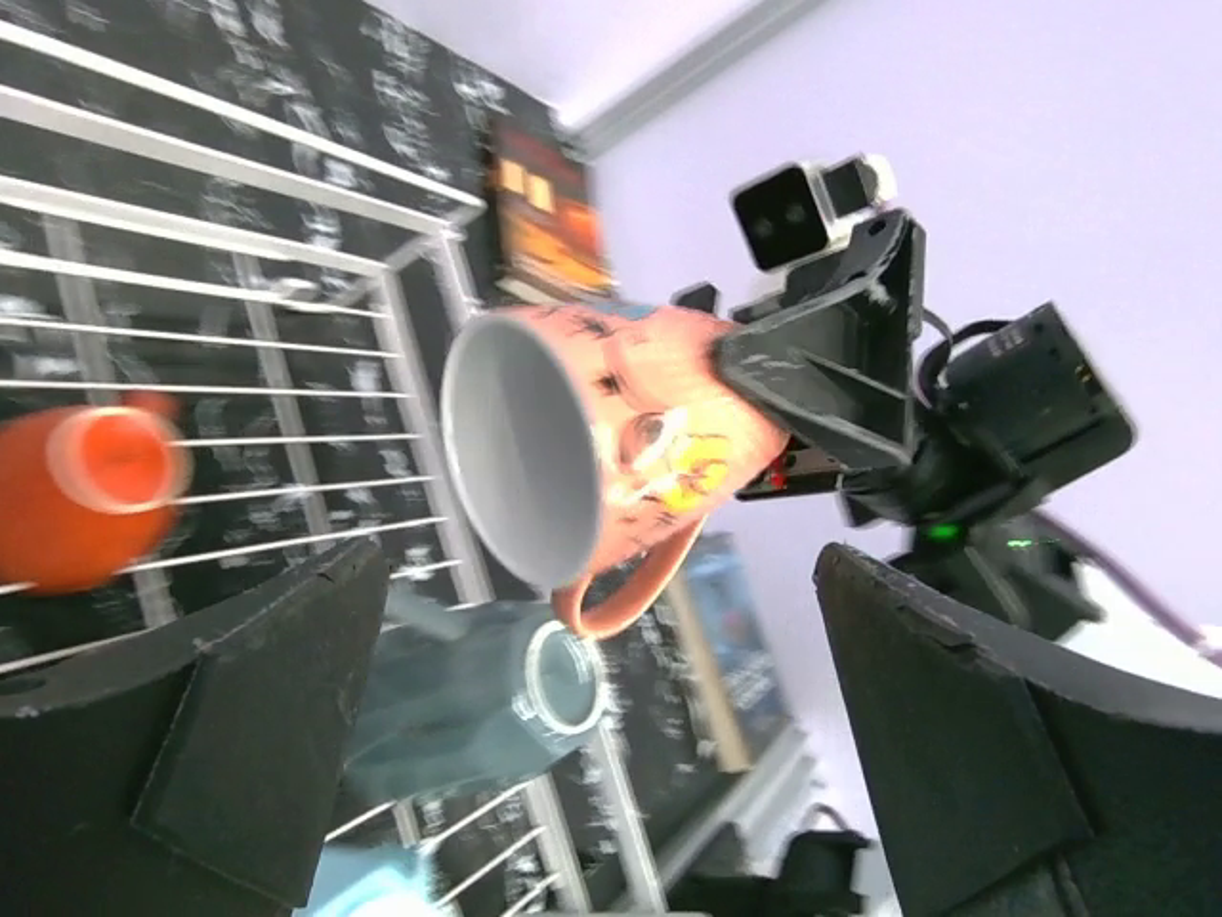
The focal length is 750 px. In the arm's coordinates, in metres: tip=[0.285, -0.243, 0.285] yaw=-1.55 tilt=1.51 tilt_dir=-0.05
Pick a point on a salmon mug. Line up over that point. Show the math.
Salmon mug: at (96, 478)
Going straight down, the gripper lands at: (55, 755)
Gap right in the picture ≈ -0.051 m (measured parallel to the ground, though from here the point appears right of the landing spot)
Gap up in the picture ≈ 0.062 m
Picture right, in the arm's axes = (cos(yaw), sin(yaw)) = (cos(-1.55), sin(-1.55)) = (0.021, -1.000)
Picture up, in the arm's axes = (-sin(yaw), cos(yaw)) = (1.000, 0.021)
Move = gap right × picture right + gap up × picture up = -0.051 × (0.021, -1.000) + 0.062 × (1.000, 0.021) = (0.061, 0.052) m
New position = tip + move = (0.285, -0.243) + (0.061, 0.052) = (0.346, -0.191) m
Length of the move = √(0.061² + 0.052²) = 0.080 m
Lined up before moving (within 0.02 m)? 0.080 ≥ 0.02, so no
